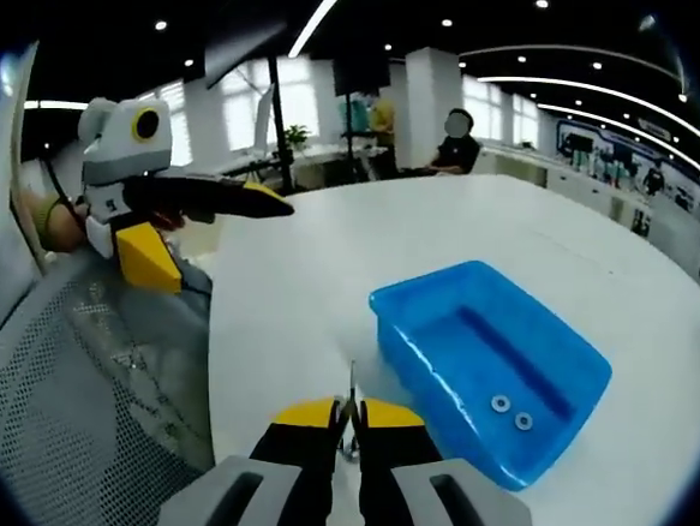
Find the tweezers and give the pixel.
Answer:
[351,404]

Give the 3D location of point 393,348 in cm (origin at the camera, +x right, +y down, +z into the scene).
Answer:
(3.2, 6.3, 17.8)

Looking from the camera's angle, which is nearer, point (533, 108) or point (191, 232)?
point (191, 232)

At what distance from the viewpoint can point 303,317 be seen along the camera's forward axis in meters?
0.249

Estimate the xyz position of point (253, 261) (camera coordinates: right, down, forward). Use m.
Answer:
(-0.145, -0.004, 0.364)

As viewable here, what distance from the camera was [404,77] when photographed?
11.791ft

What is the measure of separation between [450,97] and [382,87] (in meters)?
2.545

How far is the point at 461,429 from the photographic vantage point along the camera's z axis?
10.5 cm

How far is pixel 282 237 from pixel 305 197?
0.891 ft

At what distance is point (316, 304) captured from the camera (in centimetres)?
26.7

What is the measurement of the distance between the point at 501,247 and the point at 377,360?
0.967 ft

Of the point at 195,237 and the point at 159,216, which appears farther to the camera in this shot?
the point at 195,237

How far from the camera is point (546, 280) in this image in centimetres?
27.2

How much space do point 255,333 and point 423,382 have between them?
0.167 metres

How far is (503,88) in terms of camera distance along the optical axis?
3739 mm

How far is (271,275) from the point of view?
1.065 feet

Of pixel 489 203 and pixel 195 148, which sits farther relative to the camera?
pixel 195 148

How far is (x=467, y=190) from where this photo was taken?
683 mm
